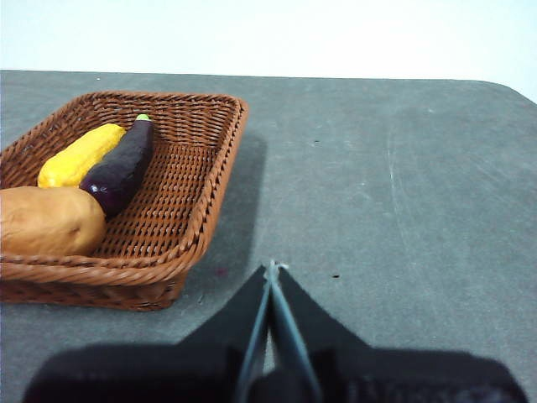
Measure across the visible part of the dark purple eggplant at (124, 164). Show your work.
Physical size ≈ 4.0 cm
Edge pixels: (110, 152), (142, 180)
Apparent size = √((142 − 110)² + (180 − 152)²) = 43 px
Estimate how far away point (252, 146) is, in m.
0.48
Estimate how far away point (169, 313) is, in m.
0.26
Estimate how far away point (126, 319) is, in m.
0.26
